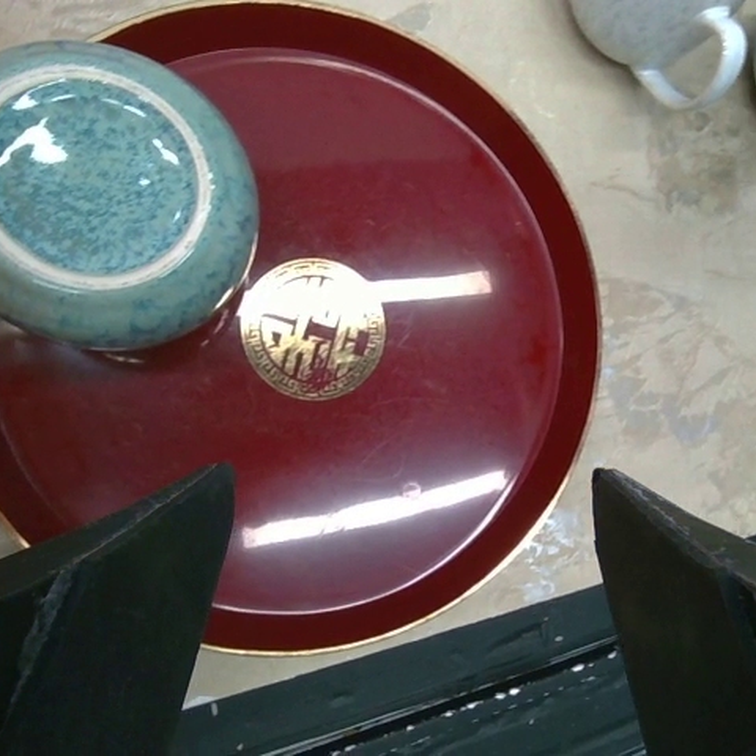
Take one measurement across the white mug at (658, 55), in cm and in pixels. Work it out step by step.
Physical size ≈ 7.9 cm
Endpoints: (604, 55), (745, 55)
Size in pixels = 745 - 604 = 141 px
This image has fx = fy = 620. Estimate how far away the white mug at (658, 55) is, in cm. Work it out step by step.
Distance from the camera = focal length · physical size / size in pixels = 620 · 7.9 / 141 = 34.7 cm
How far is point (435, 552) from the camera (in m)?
0.321
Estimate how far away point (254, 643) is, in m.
0.272
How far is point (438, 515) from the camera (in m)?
0.323
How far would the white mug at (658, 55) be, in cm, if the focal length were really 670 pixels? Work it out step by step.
Distance from the camera = focal length · physical size / size in pixels = 670 · 7.9 / 141 = 37.5 cm
